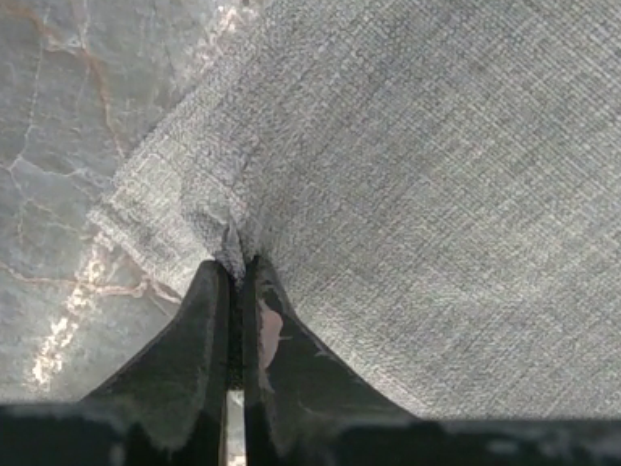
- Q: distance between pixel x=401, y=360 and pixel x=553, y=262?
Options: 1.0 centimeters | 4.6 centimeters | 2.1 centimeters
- 4.6 centimeters
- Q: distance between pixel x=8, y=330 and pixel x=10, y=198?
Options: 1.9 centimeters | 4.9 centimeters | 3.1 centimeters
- 4.9 centimeters
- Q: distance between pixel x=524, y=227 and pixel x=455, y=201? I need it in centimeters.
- 1.6 centimeters
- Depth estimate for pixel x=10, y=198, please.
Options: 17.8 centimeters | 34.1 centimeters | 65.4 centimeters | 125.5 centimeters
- 17.8 centimeters
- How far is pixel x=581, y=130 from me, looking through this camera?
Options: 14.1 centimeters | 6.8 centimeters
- 14.1 centimeters
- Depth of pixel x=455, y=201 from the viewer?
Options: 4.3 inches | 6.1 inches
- 6.1 inches
